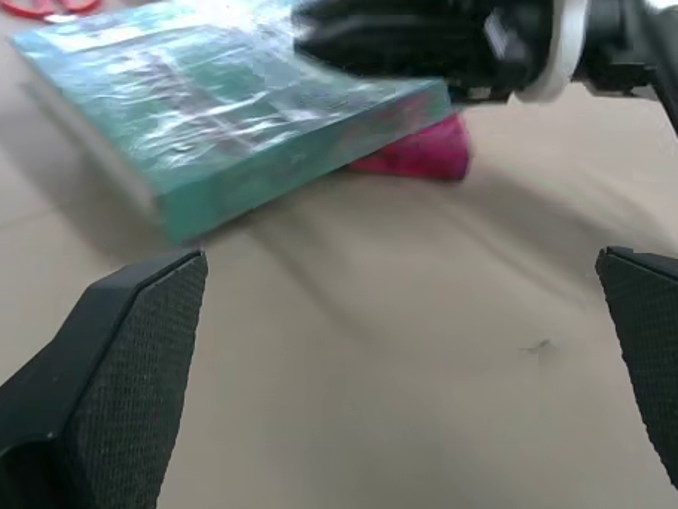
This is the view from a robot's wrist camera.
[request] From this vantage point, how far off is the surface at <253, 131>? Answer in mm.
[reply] 278
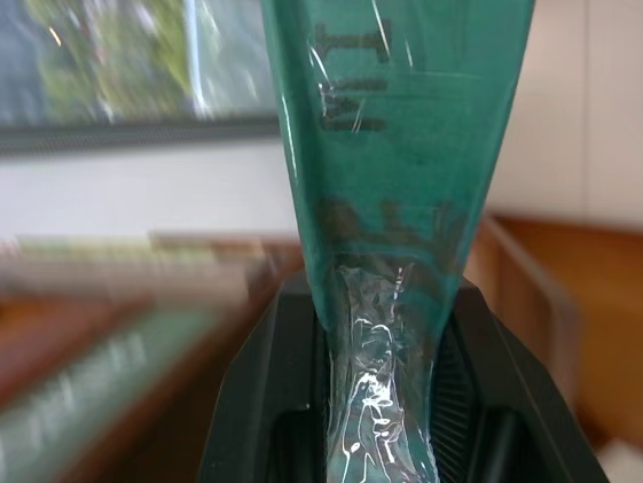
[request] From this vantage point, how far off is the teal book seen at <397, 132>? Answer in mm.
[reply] 67
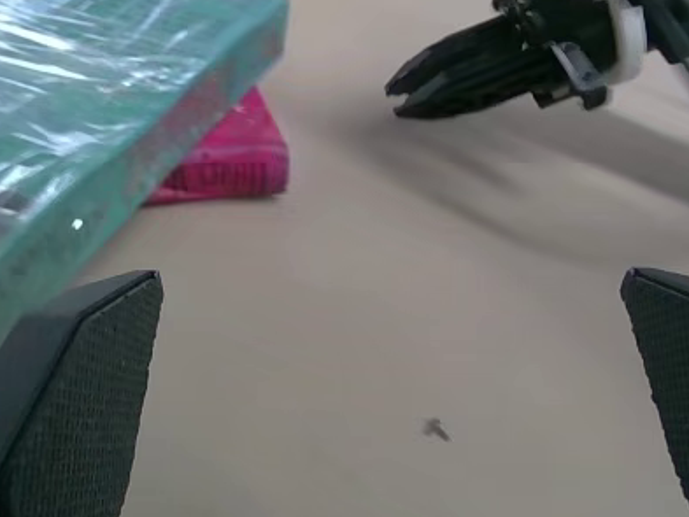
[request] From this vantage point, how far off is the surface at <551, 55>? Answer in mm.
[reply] 318
